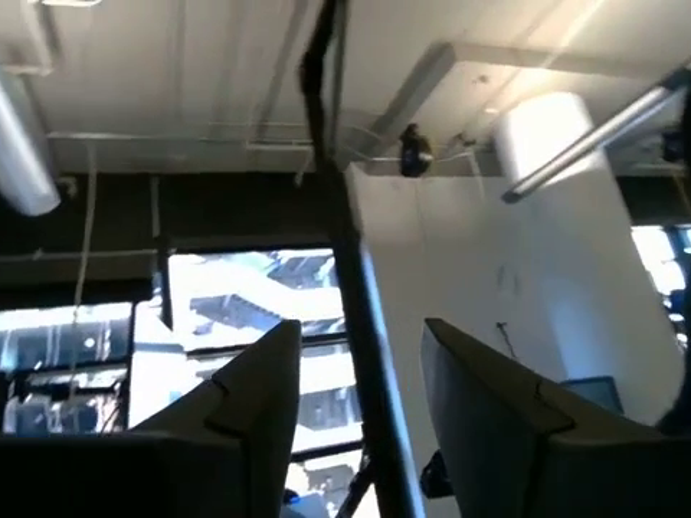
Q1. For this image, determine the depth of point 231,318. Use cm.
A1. It's about 313.2 cm away.

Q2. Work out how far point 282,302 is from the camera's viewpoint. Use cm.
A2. I'd estimate 327.2 cm.

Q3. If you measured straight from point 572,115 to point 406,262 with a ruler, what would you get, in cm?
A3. Close to 144.8 cm.

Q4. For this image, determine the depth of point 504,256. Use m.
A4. Its depth is about 3.460 m.

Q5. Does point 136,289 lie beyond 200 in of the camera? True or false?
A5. false

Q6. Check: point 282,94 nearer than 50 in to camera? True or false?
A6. false

